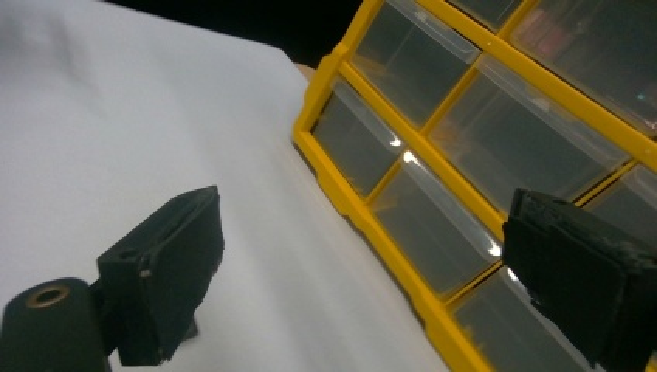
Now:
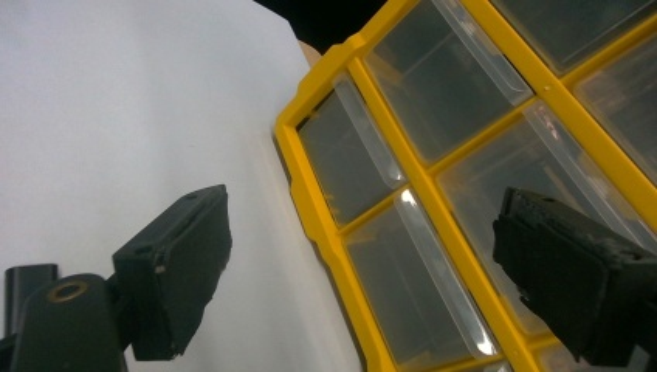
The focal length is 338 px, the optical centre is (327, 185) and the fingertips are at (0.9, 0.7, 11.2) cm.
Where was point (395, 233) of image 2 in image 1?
[413, 195]
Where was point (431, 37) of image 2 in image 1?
[399, 32]
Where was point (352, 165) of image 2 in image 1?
[362, 147]
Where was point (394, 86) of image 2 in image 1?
[381, 76]
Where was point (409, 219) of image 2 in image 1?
[415, 173]
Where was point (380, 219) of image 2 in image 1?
[394, 183]
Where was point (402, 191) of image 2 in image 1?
[404, 153]
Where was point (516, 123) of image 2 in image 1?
[476, 77]
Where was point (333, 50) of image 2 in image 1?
[324, 61]
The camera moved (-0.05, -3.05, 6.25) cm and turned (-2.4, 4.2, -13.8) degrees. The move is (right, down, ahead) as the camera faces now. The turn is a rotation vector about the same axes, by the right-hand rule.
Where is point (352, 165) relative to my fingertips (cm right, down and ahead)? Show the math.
In image 1: (362, 147)
Lens distortion: small
Without the rotation = (362, 147) rotated by (2.4, -4.2, 13.8) degrees = (347, 139)
Disparity in y = 139 - 165 = -26 px
Pixels from centre = 139 - 185 = -46 px
Depth = (focal length × move down - pixels from centre × move ahead) / disparity = (338 × (-3.05) - (-46) × 6.25) / (-26) = (-1030.9 - (-287.5)) / (-26) = -743.4 / (-26) = 28.6 cm
Right of the camera = (x - centre x) × depth / focal length = (352 - 327) × 28.6 / 338 = 2.1 cm
Down from the camera = (y - centre y) × depth / focal length = (165 - 185) × 28.6 / 338 = -1.7 cm
Offset = (right, down, depth) - fingertips = (2.1, -1.7, 28.6) - (0.9, 0.7, 11.2) = (1.2, -2.4, 17.4) cm
If I closed now, would that point be between the fingertips? no
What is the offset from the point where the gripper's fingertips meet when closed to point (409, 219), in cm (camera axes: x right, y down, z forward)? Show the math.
In image 1: (415, 173)
Lens distortion: small
Without the rotation = (415, 173) rotated by (2.4, -4.2, 13.8) degrees = (391, 177)
Disparity in y = 177 - 219 = -42 px
Pixels from centre = 177 - 185 = -8 px
Depth = (focal length × move down - pixels from centre × move ahead) / disparity = (338 × (-3.05) - (-8) × 6.25) / (-42) = (-1030.9 - (-50)) / (-42) = -980.9 / (-42) = 23.4 cm
Right of the camera = (x - centre x) × depth / focal length = (409 - 327) × 23.4 / 338 = 5.7 cm
Down from the camera = (y - centre y) × depth / focal length = (219 - 185) × 23.4 / 338 = 2.4 cm
Offset = (right, down, depth) - fingertips = (5.7, 2.4, 23.4) - (0.9, 0.7, 11.2) = (4.8, 1.7, 12.2) cm
If I closed now, would that point be between the fingertips? no
